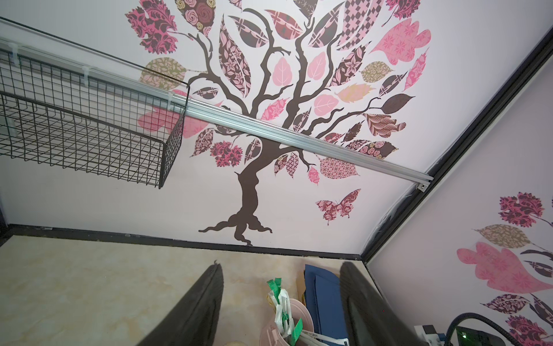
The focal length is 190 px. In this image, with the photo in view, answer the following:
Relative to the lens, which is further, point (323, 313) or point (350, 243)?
point (350, 243)

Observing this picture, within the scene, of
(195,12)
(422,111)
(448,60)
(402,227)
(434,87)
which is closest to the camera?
(195,12)

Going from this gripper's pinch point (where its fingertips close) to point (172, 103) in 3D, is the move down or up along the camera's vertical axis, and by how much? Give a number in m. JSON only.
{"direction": "up", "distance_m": 0.169}

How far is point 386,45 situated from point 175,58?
1.544 ft

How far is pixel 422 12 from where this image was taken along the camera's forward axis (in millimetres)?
430

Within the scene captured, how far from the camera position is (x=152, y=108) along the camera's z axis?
0.417m

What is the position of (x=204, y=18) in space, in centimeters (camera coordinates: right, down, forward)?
(-13.9, -26.0, 36.4)

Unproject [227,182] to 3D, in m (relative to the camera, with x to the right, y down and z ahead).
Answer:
(-0.152, 0.045, 0.579)

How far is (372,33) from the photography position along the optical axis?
435 millimetres

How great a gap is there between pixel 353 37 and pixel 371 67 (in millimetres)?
86

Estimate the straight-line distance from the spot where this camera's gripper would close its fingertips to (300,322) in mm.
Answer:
347

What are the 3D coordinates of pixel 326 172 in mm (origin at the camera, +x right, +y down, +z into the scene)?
(159, 21, 646)

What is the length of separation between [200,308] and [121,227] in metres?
0.663

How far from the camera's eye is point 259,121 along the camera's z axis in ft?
1.550

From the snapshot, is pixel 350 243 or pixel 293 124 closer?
pixel 293 124

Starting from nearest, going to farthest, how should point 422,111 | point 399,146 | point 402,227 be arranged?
point 422,111 < point 399,146 < point 402,227

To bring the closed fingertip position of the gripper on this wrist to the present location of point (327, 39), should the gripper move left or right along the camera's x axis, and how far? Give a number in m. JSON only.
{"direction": "right", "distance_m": 0.106}

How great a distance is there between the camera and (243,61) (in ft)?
1.362

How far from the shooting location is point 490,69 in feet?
1.755

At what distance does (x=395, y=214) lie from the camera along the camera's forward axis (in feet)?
2.689

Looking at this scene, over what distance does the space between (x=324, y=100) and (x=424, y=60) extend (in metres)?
0.266

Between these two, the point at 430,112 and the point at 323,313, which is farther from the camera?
the point at 430,112

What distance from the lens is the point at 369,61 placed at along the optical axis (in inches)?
18.40

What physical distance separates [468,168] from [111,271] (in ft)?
3.536

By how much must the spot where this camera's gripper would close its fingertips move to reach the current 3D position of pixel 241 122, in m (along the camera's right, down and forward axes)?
(-0.089, -0.148, 0.364)

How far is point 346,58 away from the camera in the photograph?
1.491 feet

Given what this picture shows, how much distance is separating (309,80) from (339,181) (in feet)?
1.162
